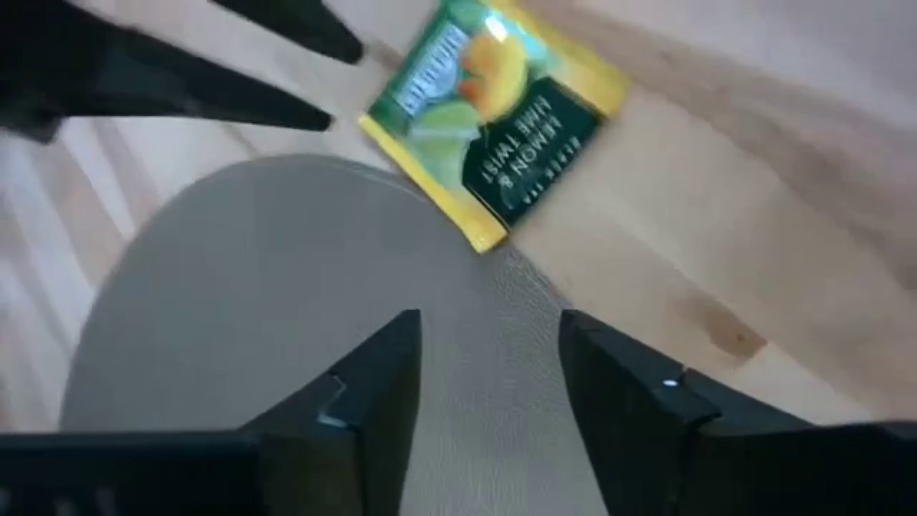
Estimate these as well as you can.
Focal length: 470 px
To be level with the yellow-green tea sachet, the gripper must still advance 6.7 cm.
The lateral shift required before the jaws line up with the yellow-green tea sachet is 0.5 cm to the right.
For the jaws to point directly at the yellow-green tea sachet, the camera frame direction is up.
